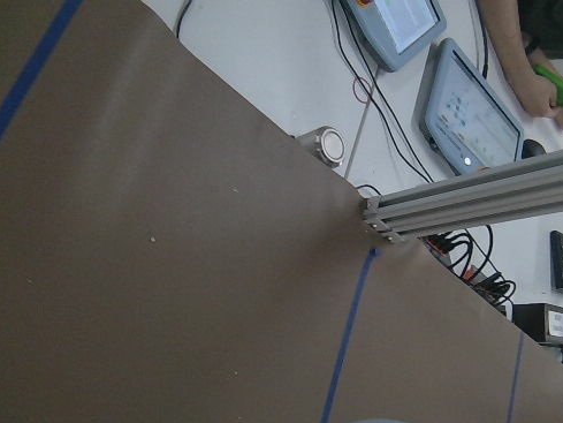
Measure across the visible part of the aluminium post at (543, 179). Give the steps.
Real size ≈ 5.9 cm
Opposite edges: (538, 157), (552, 213)
Size in pixels = √((552 - 538)² + (213 - 157)²) = 58 px
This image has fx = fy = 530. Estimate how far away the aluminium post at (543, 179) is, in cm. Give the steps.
Depth = focal length · real size / size in pixels = 530 · 5.9 / 58 = 53.9 cm
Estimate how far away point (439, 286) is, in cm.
78.4
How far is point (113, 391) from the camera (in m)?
0.450
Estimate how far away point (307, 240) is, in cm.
61.3
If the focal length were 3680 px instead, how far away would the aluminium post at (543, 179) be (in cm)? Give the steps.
Depth = focal length · real size / size in pixels = 3680 · 5.9 / 58 = 374.3 cm
